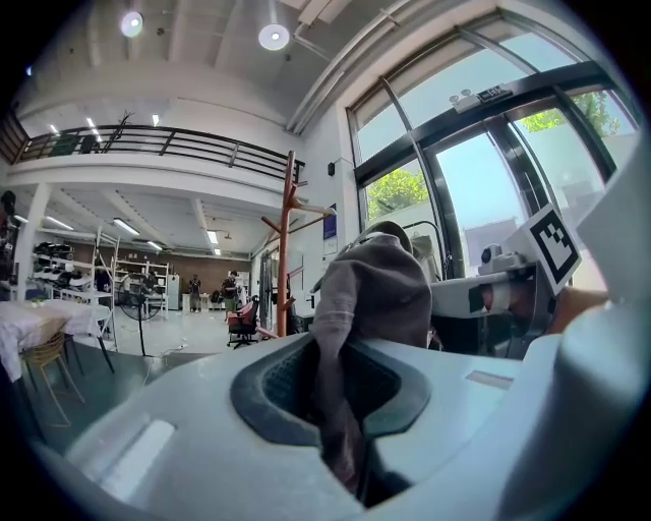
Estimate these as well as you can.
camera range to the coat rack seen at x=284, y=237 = 55 centimeters
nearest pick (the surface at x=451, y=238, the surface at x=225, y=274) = the surface at x=451, y=238
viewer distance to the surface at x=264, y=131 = 270 centimeters
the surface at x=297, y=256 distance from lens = 261 centimeters
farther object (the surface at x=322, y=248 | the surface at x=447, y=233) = the surface at x=322, y=248
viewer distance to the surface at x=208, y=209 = 266 centimeters
